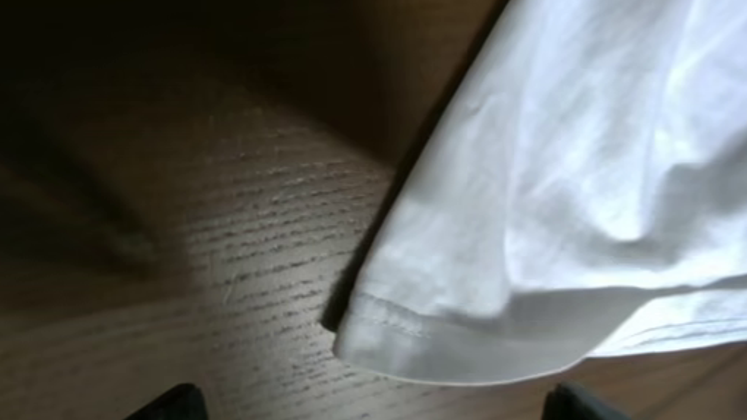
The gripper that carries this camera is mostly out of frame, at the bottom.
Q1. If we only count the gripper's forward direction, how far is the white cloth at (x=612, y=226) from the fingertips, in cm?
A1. 7 centimetres

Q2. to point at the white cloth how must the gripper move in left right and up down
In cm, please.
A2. right 8 centimetres / up 1 centimetre

